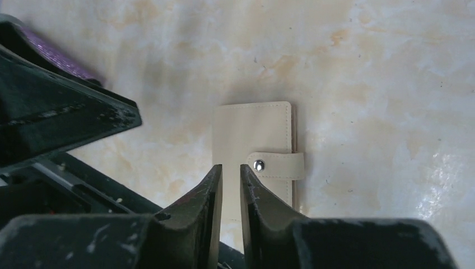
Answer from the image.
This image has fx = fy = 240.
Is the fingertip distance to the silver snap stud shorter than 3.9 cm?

No.

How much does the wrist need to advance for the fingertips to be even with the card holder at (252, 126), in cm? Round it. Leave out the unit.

7

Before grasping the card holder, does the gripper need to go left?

No.

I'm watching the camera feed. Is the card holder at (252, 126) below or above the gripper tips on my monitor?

Above.

